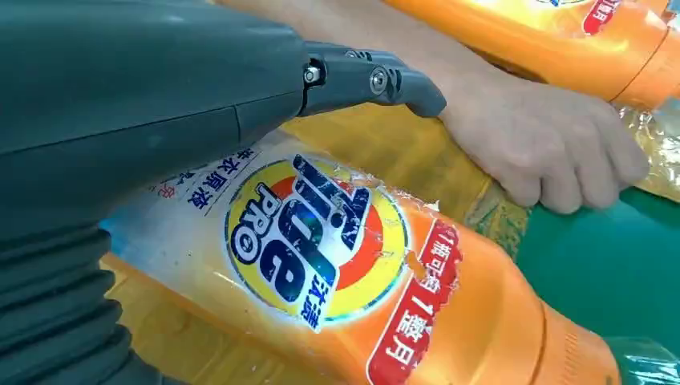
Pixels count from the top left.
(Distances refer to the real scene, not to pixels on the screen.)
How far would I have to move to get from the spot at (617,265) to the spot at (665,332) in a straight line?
around 1.1 inches
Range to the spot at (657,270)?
around 5.9 inches
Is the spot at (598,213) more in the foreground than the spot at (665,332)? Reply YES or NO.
NO
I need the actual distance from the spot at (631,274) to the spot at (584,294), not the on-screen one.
around 1.0 inches
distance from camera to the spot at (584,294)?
around 5.6 inches
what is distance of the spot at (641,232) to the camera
around 6.3 inches
